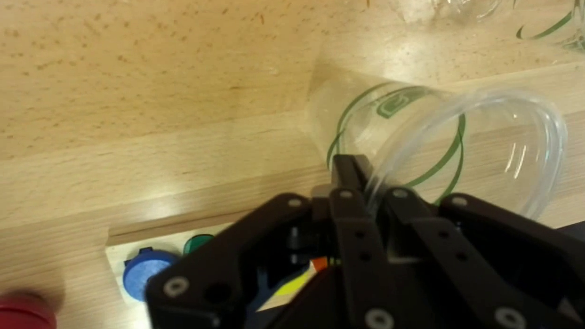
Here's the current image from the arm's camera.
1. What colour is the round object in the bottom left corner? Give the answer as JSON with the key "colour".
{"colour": "red"}
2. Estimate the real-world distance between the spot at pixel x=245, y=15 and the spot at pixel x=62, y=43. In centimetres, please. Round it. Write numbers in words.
ten centimetres
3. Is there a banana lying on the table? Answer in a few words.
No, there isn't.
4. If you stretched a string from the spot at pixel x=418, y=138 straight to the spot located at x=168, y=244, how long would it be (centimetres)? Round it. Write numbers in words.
seventeen centimetres
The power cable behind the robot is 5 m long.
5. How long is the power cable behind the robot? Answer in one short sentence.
The power cable is 5 m long.
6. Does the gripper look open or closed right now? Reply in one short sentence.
The gripper looks closed, with its fingers together at the cup's rim.
